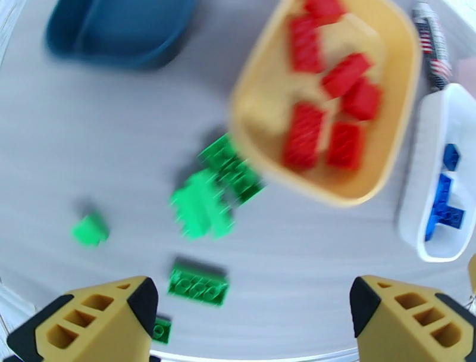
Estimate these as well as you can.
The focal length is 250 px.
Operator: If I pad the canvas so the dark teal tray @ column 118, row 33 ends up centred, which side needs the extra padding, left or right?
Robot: left
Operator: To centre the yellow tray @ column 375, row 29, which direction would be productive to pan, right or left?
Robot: right
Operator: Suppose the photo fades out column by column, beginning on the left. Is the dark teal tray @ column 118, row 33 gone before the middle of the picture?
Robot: yes
